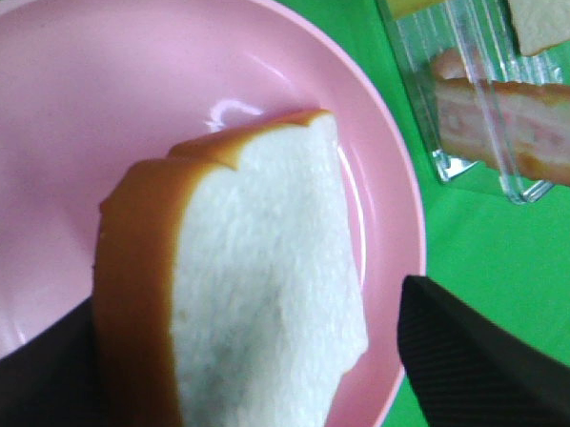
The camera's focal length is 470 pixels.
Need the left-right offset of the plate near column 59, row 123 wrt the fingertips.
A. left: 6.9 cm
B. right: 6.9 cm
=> A
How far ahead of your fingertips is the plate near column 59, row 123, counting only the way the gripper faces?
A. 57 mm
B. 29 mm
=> A
